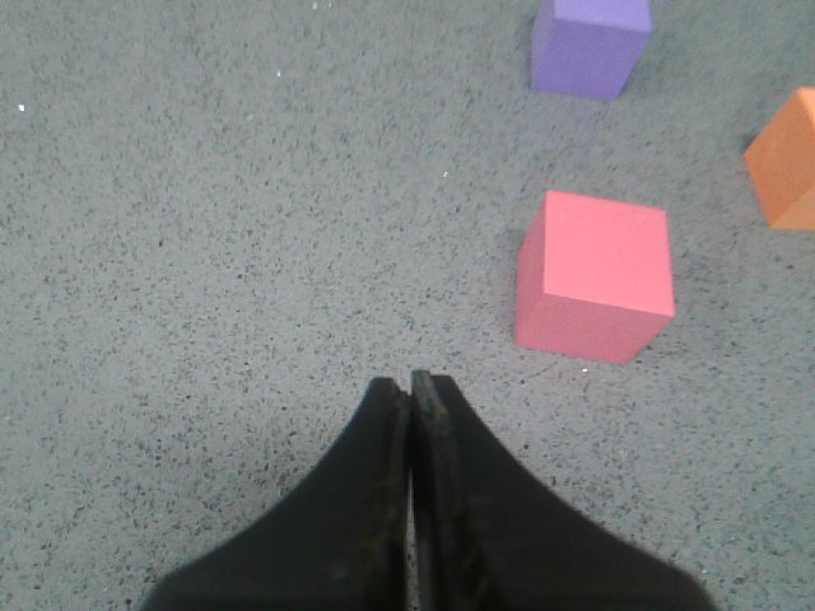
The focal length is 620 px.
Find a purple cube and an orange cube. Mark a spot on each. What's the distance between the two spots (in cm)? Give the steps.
Purple cube: pixel (591, 45), depth: about 40.2 cm
Orange cube: pixel (787, 159), depth: about 37.9 cm
Offset in the image plane: about 13.6 cm
Depth offset = 40.2 - 37.9 = 2.3 cm
Straight-line distance = sqrt(offset in the image plane^2 + depth offset^2) = sqrt(13.6^2 + 2.3^2) = 13.8 cm
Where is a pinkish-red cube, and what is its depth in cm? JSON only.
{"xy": [596, 273], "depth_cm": 29.2}
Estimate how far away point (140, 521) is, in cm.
27.7
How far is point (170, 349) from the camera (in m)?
0.32
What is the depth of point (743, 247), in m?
0.39
